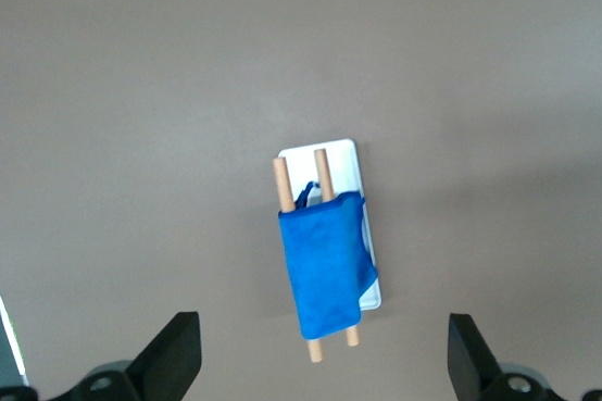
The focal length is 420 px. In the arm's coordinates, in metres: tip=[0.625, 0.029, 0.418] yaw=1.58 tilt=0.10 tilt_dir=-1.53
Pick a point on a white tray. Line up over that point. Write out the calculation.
White tray: pixel (341, 151)
Spot straight below the gripper: (376, 197)
Gap right in the image ≈ -0.045 m
Gap up in the image ≈ 0.063 m
Image right, in the arm's axes = (cos(yaw), sin(yaw)) = (cos(1.58), sin(1.58)) = (-0.009, 1.000)
Image up, in the arm's axes = (-sin(yaw), cos(yaw)) = (-1.000, -0.009)
Move = gap right · image right + gap up · image up = -0.045 · (-0.009, 1.000) + 0.063 · (-1.000, -0.009) = (-0.063, -0.046) m
New position = tip + move = (0.625, 0.029) + (-0.063, -0.046) = (0.562, -0.017) m
Length of the move = √((-0.063)² + (-0.046)²) = 0.078 m
Lined up already (within 0.02 m)? 0.078 ≥ 0.02, so no
